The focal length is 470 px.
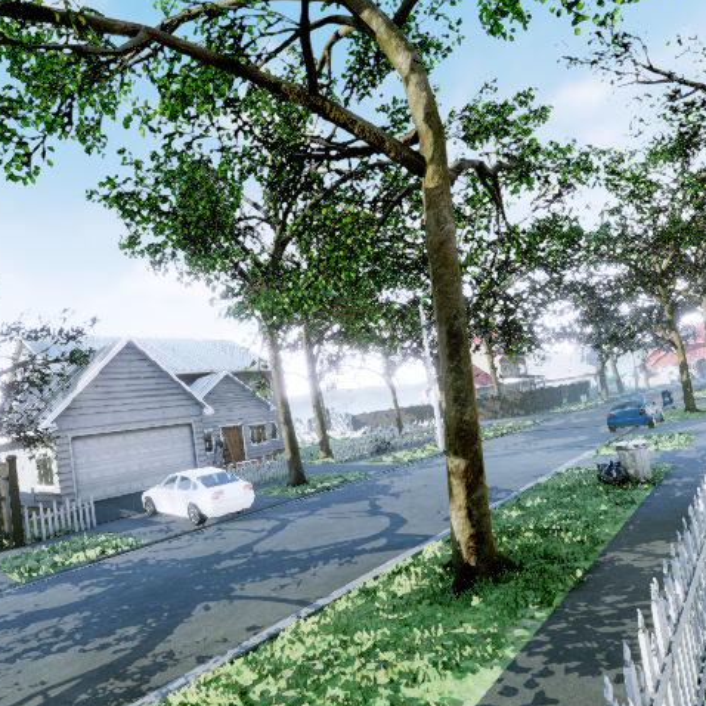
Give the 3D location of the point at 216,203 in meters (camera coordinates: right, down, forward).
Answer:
(-3.51, -3.74, 12.01)

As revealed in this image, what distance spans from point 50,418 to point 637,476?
17.3 metres

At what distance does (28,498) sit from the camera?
17462 millimetres

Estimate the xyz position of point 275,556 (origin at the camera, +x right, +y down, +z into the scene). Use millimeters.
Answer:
(-1585, 4114, 9115)

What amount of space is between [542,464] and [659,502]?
711 centimetres

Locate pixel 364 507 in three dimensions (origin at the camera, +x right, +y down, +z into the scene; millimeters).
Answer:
(260, 4300, 12826)

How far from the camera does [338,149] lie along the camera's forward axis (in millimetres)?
9055

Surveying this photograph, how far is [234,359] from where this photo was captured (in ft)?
109

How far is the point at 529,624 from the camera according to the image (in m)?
5.13

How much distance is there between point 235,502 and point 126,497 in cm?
619

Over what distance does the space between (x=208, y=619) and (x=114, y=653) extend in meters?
1.28

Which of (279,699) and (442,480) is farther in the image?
(442,480)

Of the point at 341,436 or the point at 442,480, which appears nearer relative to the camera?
the point at 442,480

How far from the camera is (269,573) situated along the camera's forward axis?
8063 millimetres

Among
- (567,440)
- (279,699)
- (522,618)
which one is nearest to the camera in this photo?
(279,699)

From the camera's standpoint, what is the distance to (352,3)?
820 centimetres

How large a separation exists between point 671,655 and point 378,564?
5.62 metres

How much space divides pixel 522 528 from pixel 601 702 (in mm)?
5345

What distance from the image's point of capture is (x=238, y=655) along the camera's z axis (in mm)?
5179

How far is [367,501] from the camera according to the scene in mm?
13632

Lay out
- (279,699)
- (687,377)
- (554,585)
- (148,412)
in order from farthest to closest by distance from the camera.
(687,377) → (148,412) → (554,585) → (279,699)

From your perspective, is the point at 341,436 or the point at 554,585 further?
the point at 341,436

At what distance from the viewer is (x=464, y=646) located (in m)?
4.81
